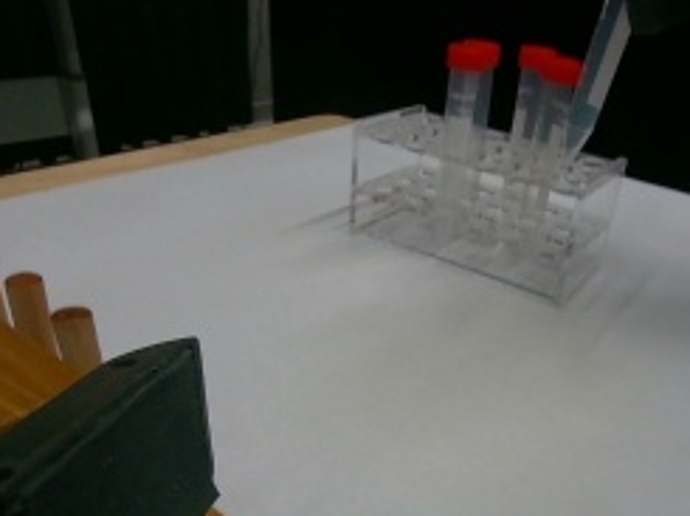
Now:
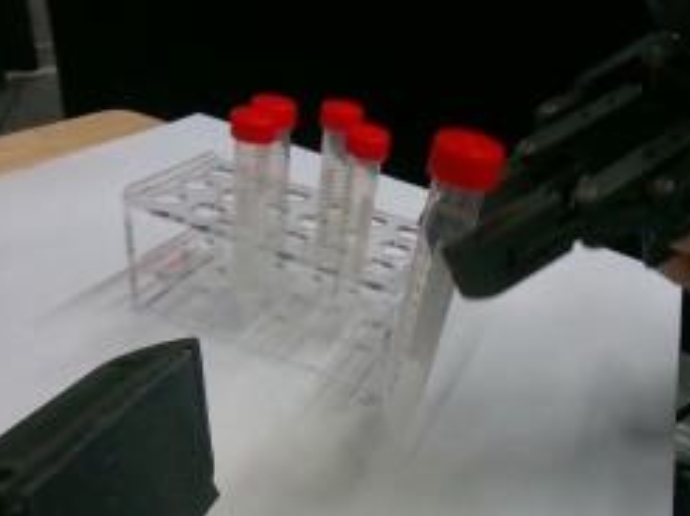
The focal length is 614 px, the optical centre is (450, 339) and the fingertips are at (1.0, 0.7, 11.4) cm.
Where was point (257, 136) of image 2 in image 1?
[469, 64]
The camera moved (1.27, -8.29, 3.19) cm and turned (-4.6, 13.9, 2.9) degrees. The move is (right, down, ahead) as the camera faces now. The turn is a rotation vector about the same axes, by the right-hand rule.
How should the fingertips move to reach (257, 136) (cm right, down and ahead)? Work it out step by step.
In image 1: (469, 64)
Lens distortion: small
Without the rotation = (469, 64) rotated by (4.6, -13.9, -2.9) degrees = (299, -3)
Disparity in y = -3 - 136 = -139 px
Pixels from centre = -3 - 339 = -342 px
Depth = (focal length * move down - pixels from centre * move ahead) / disparity = (614 * (-8.29) - (-342) * 3.19) / (-139) = (-5090.06 - (-1090.98)) / (-139) = -3999.08 / (-139) = 28.8 cm
Right of the camera = (x - centre x) * depth / focal length = (257 - 450) * 28.8 / 614 = -9.1 cm
Down from the camera = (y - centre y) * depth / focal length = (136 - 339) * 28.8 / 614 = -9.5 cm
From the fingertips = (right, down, depth) - fingertips = (-9.1, -9.5, 28.8) - (1.0, 0.7, 11.4) = (-10.1, -10.2, 17.4) cm
If I closed now, would that point be between the fingertips? no
